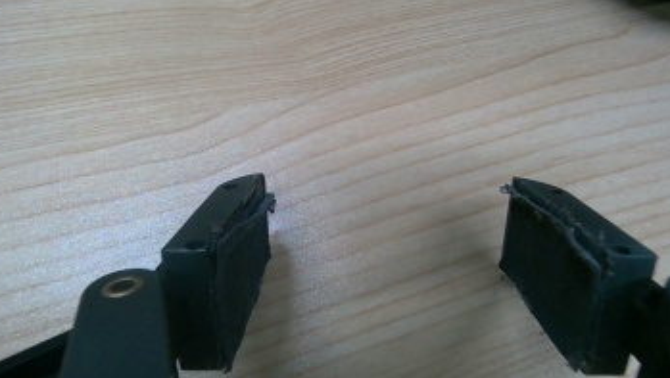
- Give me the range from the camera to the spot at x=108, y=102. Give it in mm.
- 131 millimeters
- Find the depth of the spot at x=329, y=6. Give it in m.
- 0.157 meters
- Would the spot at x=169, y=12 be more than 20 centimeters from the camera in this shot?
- nope
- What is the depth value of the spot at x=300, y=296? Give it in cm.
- 10.4 centimeters
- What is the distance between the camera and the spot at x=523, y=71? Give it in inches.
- 5.7 inches
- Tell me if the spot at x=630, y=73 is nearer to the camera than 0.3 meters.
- yep
